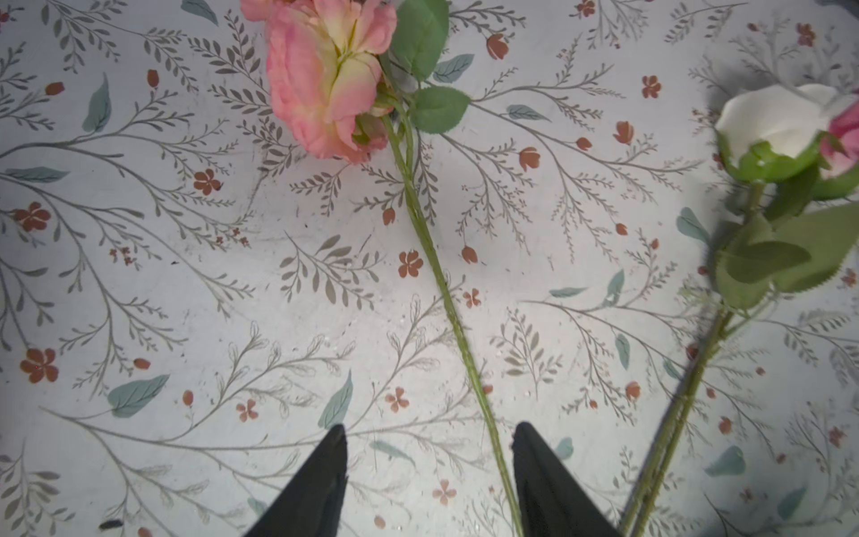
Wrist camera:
### After a quarter turn clockwise of the image, which of the green stem @ [413, 204] or the pink rose @ [326, 36] lies closer to the right edge?
The pink rose.

### If the picture loses rows of pixels from its bottom, does the pink rose @ [326, 36] outlast the green stem @ [413, 204]?
Yes.

### I want to add a text label beside the pink rose @ [326, 36] on its side facing the gripper. Should it go to the left or right of the pink rose @ [326, 36]?
Right.

